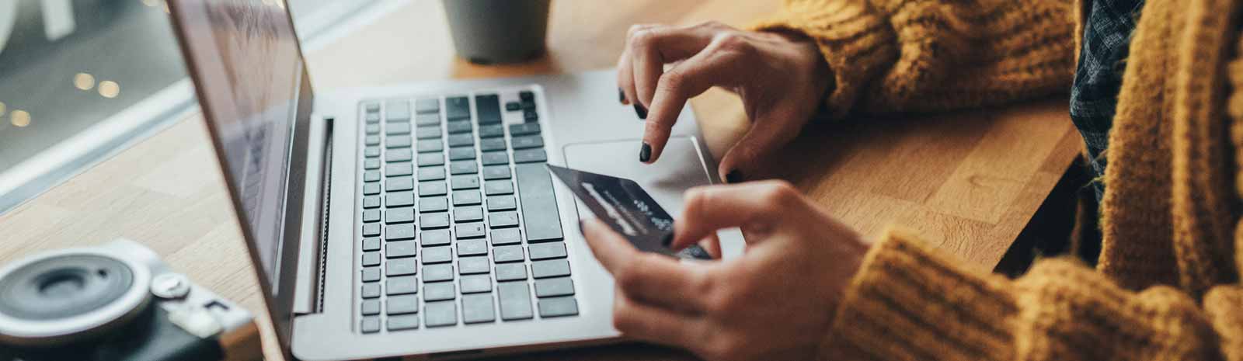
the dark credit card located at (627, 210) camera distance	64.7 centimeters
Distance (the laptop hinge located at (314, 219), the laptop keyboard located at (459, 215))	7.4 centimeters
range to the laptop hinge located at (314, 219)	65.5 centimeters
